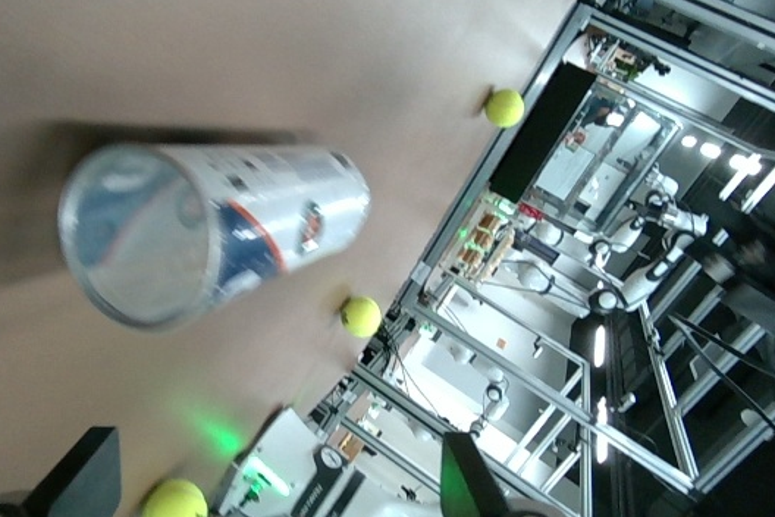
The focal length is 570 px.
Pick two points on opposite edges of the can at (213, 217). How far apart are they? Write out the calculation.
True span ≈ 7.1 cm
Edge pixels: (212, 307), (215, 147)
Span in the image = √((215 − 212)² + (307 − 147)²) = 160 px
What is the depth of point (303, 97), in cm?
37.3
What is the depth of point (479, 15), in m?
0.64
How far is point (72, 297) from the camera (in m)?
0.28
